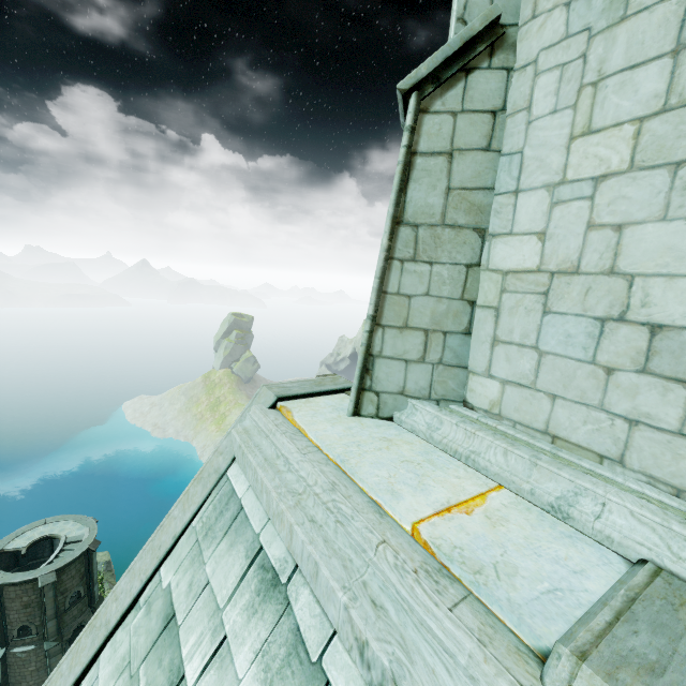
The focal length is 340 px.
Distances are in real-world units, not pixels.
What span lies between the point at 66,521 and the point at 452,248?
3938 cm

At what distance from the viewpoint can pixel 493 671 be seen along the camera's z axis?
5.06 ft

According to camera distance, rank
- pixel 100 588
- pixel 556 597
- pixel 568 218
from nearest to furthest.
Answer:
1. pixel 556 597
2. pixel 568 218
3. pixel 100 588

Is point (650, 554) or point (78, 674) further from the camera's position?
point (78, 674)

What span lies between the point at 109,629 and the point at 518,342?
5.31 meters

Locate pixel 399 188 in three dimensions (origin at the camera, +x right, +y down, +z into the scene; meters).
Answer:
(0.57, -1.58, 3.50)

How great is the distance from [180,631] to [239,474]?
4.67 feet

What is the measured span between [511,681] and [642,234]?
110 inches

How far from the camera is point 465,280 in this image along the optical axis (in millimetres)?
3555

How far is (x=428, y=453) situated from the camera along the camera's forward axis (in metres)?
3.29

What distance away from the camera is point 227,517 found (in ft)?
11.9

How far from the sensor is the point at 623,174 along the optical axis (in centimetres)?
250

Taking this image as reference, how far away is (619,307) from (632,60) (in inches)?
68.4

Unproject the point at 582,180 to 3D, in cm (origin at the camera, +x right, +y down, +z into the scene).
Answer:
(190, -129, 271)

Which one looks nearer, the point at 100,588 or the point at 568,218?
the point at 568,218

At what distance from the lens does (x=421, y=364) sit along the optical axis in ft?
12.5

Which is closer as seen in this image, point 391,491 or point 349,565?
point 349,565

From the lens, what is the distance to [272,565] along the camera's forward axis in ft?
9.42

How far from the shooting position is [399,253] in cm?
365

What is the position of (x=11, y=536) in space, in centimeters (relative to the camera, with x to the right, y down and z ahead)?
(-2643, 1541, 2733)

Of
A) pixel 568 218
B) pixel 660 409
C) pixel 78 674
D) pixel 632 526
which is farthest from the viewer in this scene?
pixel 78 674

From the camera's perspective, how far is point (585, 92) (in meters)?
2.67

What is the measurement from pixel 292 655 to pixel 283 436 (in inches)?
67.9
